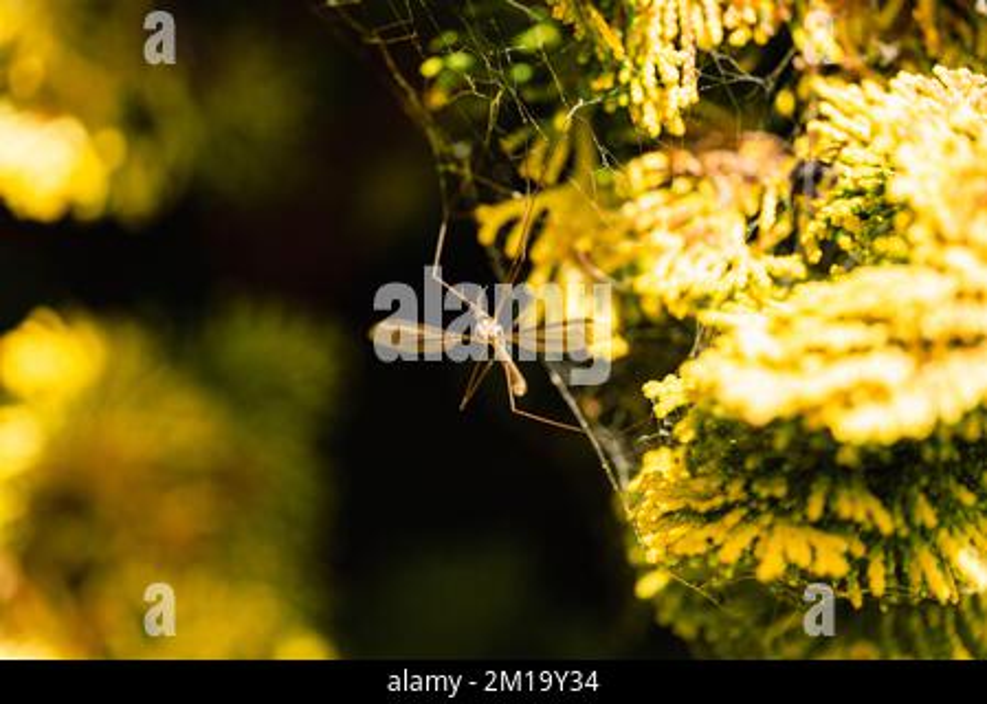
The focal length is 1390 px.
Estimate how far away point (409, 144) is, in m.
0.270
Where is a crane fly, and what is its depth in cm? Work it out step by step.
Location: (486, 337)
Edges: (376, 324), (583, 350)
Size in pixels = √((583 - 376)² + (350 - 324)²) = 209 px
Actual size ≈ 3.6 cm
Depth = focal length · actual size / size in pixels = 1390 · 3.6 / 209 = 23.9 cm
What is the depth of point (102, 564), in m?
0.246
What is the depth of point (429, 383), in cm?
27.8
